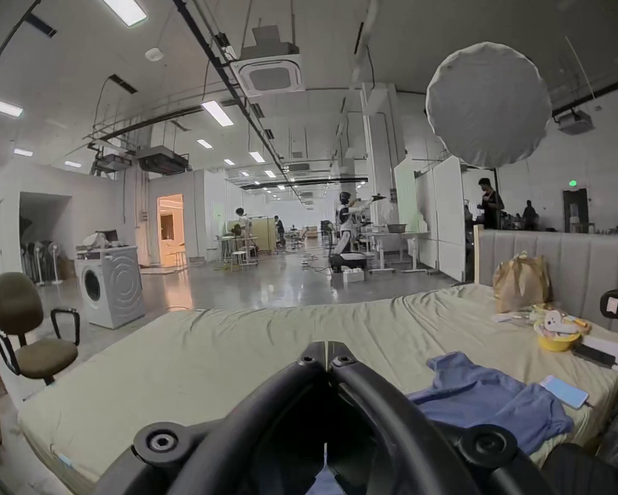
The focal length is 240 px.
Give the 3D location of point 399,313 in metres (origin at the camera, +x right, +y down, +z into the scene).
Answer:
(0.433, 0.320, 1.064)

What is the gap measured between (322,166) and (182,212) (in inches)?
202.18

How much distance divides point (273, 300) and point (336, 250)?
1894mm

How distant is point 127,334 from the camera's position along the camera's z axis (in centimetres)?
179.0

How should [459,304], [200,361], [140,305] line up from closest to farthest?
[200,361] < [459,304] < [140,305]

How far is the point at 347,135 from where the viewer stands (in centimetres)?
744.1

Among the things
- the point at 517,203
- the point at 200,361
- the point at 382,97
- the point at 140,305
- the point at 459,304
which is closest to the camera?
the point at 200,361

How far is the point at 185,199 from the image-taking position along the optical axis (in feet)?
22.631

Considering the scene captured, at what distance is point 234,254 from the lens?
6.009 metres

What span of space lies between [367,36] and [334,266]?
14.544 ft

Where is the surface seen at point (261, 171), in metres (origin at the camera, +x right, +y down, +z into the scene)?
(-1.714, -2.648, 8.004)

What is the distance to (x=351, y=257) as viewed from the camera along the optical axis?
14.354 feet

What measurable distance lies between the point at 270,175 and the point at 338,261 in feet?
16.262

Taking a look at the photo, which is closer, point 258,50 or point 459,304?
point 459,304

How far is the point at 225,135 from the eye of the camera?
7253 millimetres

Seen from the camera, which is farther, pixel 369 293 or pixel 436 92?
pixel 369 293

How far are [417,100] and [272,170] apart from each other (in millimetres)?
5580

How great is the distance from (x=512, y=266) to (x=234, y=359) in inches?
47.35

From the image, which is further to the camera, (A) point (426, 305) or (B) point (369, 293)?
(B) point (369, 293)

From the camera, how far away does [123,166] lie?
232.35 inches

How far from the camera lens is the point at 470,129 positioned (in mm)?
1130

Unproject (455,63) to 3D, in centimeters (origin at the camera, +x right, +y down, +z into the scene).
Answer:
(79.7, -102.8, 88.1)

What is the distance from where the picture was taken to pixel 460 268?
2.786 meters
